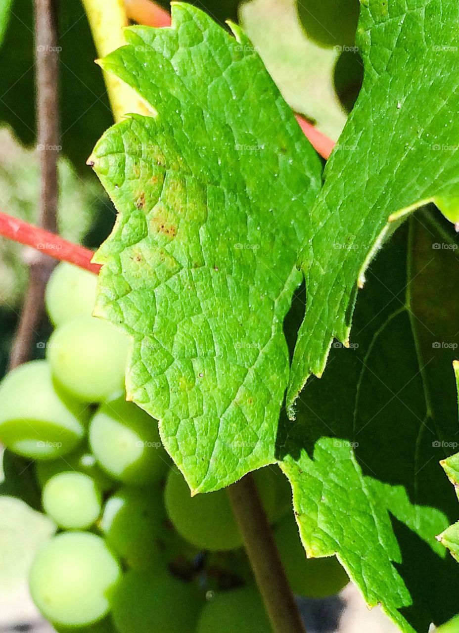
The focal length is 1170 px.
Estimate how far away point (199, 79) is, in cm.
14.5
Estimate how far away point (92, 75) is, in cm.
20.0
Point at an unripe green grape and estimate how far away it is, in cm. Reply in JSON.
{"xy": [209, 511], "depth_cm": 15.4}
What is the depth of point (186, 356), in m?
0.135
